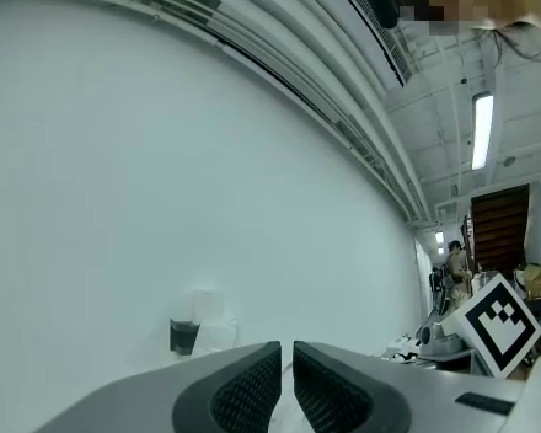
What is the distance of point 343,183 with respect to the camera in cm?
157.7

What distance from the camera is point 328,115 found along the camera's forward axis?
1.535 meters

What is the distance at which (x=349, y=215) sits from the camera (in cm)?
147.6

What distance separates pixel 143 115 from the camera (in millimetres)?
601

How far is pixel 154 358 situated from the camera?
38.6 cm

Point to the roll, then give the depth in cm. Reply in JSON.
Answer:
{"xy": [205, 306], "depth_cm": 49.5}

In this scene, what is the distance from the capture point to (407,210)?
9.241 feet

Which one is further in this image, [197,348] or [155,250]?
[155,250]

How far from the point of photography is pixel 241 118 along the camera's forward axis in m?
0.949

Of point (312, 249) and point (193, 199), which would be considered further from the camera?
point (312, 249)

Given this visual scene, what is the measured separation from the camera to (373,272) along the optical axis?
5.001 ft

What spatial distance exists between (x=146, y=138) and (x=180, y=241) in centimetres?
38.9

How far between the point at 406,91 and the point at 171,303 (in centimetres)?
240.3

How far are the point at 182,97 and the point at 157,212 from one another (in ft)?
1.786

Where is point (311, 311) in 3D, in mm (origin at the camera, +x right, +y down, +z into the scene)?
(209, 484, 849)

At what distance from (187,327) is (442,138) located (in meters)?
3.020

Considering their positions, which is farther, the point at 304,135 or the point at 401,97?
the point at 401,97

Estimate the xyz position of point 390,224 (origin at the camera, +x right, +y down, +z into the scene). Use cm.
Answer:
(174.0, 7.0, 240.4)
